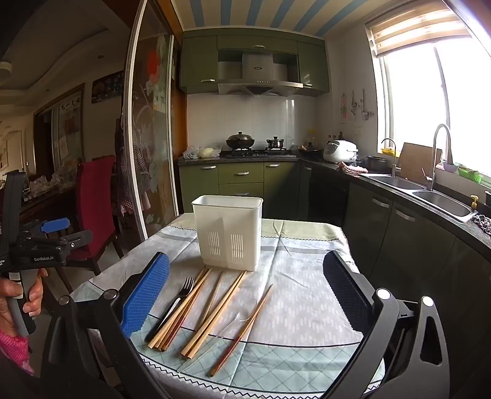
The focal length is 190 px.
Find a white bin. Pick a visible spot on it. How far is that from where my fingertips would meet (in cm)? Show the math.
Where the fingertips would meet: at (245, 255), depth ≈ 12.9 cm
White bin: at (227, 222), depth ≈ 37.8 cm
Ahead = object depth − fingertip depth = 37.8 − 12.9 = 24.9 cm
Right of the fingertips ≈ -3.4 cm
Down from the fingertips ≈ 0.3 cm
Total distance = √(ahead² + right² + down²) = √(24.9² + (-3.4)² + 0.3²) = 25.1 cm
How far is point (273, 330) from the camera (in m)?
0.259
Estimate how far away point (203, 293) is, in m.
0.347
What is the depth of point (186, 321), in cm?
27.5
